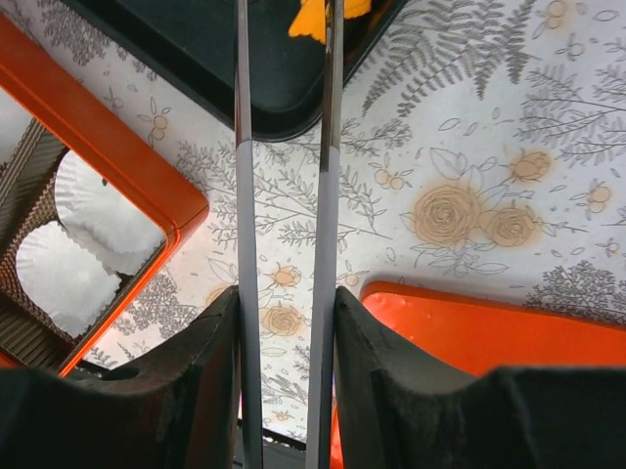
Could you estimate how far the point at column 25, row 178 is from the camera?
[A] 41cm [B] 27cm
B
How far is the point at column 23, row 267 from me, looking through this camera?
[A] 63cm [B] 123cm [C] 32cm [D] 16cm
C
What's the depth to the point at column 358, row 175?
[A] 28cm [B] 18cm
A
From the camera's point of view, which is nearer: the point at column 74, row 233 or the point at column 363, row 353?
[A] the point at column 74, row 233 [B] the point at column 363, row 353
B
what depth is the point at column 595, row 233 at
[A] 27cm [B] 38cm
A
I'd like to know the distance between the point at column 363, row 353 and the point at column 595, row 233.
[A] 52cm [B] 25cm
B
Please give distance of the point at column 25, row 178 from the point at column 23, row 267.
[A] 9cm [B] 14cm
A
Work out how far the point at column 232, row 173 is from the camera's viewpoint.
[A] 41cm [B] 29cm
B
